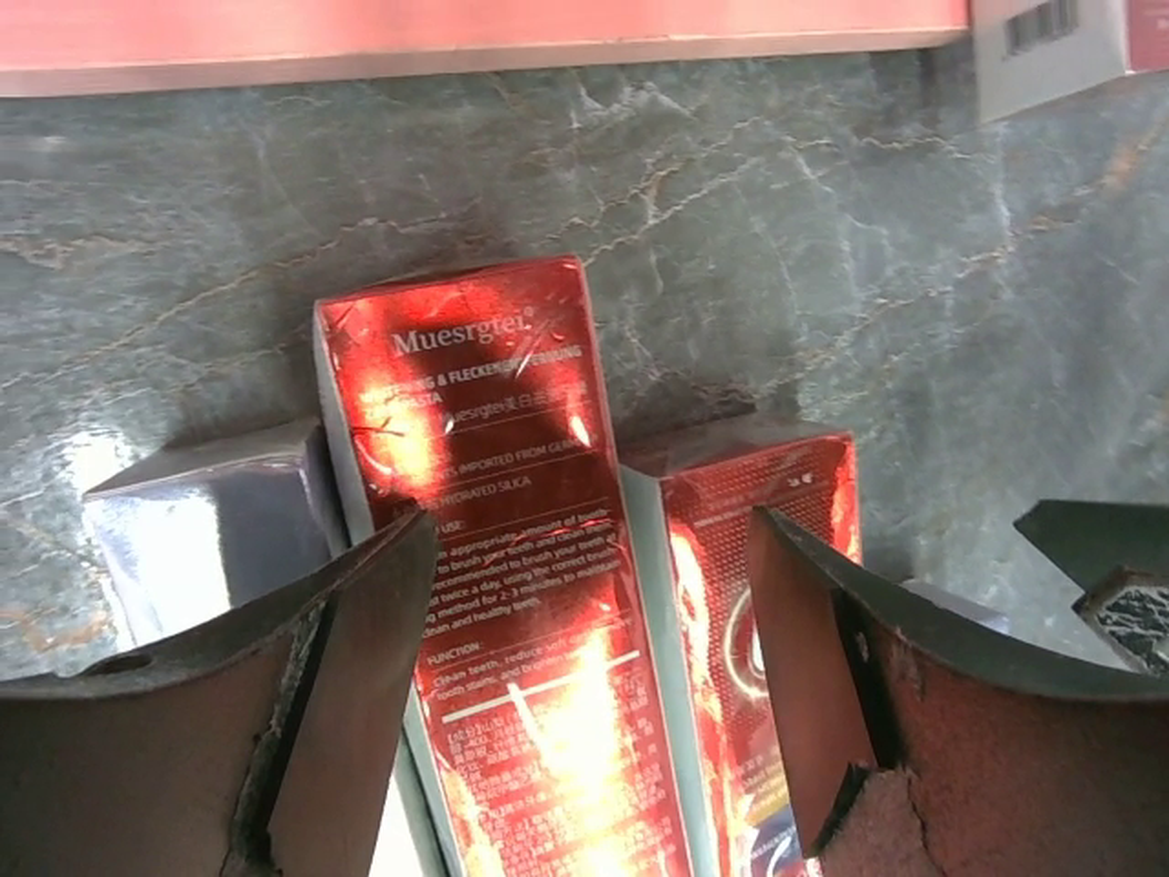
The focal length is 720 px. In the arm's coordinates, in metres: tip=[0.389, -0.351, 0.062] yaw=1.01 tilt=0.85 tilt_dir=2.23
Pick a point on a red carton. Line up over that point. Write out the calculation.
Red carton: at (464, 391)
Going straight down, the gripper lands at: (569, 520)
Gap right in the image ≈ -0.023 m
Gap up in the image ≈ 0.029 m
Image right, in the arm's axes = (cos(yaw), sin(yaw)) = (cos(1.01), sin(1.01)) = (0.532, 0.847)
Image up, in the arm's axes = (-sin(yaw), cos(yaw)) = (-0.847, 0.532)
Move = gap right * image right + gap up * image up = -0.023 * (0.532, 0.847) + 0.029 * (-0.847, 0.532) = (-0.037, -0.004) m
Goal = tip + move = (0.389, -0.351) + (-0.037, -0.004) = (0.352, -0.355) m
Distance to move = sqrt((-0.037)^2 + (-0.004)^2) = 0.037 m
Lined up before the move (within 0.02 m)? 0.037 >= 0.02, so no
